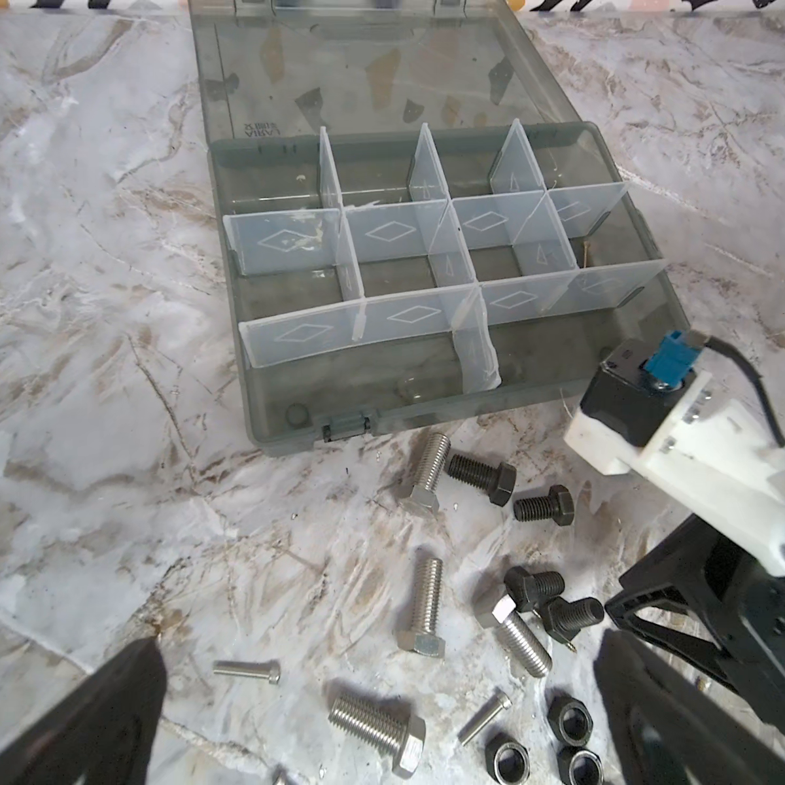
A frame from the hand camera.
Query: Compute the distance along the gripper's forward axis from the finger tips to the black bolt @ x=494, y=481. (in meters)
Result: ~0.172 meters
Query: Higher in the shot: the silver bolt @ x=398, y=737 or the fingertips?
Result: The fingertips
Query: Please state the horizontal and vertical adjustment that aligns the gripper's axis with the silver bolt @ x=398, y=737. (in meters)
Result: 0.009 meters to the right, then 0.157 meters down
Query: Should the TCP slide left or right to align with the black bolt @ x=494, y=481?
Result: Right
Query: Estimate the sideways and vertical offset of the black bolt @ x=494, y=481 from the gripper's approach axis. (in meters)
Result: 0.073 meters to the right, then 0.075 meters down
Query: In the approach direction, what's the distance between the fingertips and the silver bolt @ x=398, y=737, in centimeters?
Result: ~7.5 centimeters
